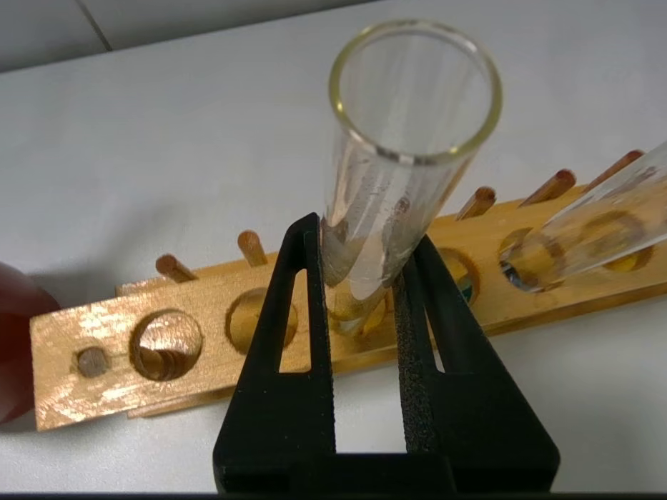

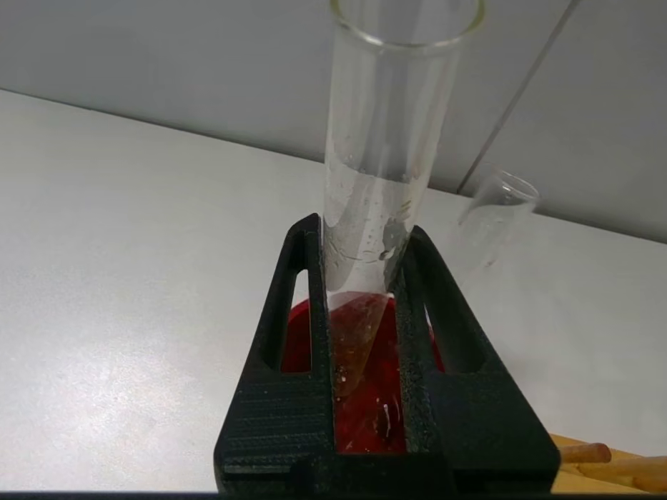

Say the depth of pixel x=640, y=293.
Maybe 33.2 cm.

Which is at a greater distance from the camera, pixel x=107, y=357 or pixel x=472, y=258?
The farther one is pixel x=472, y=258.

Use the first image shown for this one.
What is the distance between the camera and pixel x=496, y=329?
Roughly 22.9 cm.

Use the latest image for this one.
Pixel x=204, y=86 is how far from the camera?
The camera is 30.9 cm from pixel x=204, y=86.

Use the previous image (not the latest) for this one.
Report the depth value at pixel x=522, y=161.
The camera is 26.5 cm from pixel x=522, y=161.

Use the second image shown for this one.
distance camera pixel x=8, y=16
Close to 28.1 cm.

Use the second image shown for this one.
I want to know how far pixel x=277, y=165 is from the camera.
Maybe 35.1 cm.

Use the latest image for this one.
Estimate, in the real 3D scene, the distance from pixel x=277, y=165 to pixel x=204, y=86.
Just about 7.7 cm.

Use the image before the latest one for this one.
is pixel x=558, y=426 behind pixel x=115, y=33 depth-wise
No

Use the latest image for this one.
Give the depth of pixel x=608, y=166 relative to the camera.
30.7 cm from the camera.

